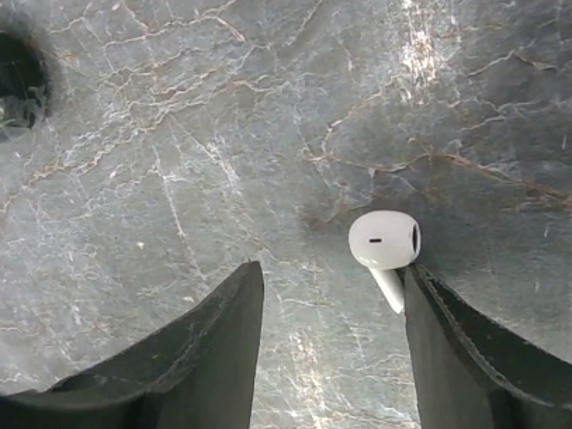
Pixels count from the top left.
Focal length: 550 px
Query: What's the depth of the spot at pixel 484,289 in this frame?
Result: 140mm
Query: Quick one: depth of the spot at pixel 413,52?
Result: 124mm
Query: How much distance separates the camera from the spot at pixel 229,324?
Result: 106mm
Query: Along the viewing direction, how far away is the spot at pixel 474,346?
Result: 87mm
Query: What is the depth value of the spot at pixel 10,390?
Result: 322mm
